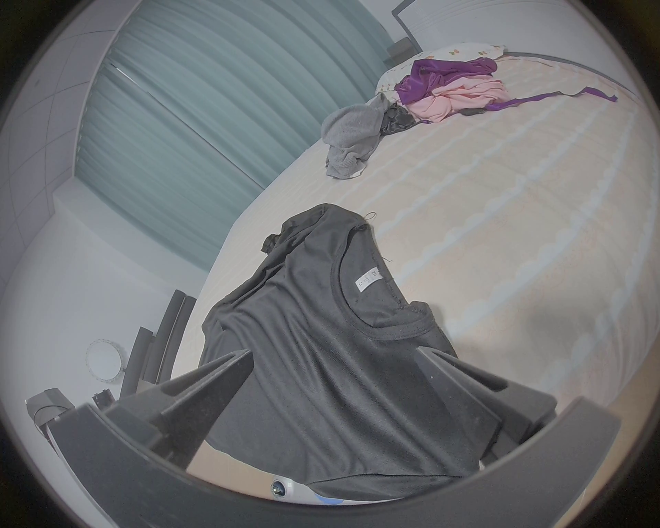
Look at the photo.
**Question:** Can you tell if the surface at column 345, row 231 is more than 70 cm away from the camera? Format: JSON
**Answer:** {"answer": false}

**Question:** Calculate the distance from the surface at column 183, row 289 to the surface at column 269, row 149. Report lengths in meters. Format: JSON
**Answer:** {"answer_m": 2.079}

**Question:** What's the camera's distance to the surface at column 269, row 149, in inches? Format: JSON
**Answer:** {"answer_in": 52.2}

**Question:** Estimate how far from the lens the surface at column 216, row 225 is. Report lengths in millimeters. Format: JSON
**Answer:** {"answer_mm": 1806}

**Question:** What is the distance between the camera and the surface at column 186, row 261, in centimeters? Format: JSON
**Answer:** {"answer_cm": 213.4}

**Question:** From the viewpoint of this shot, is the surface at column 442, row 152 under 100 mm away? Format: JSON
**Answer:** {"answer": false}

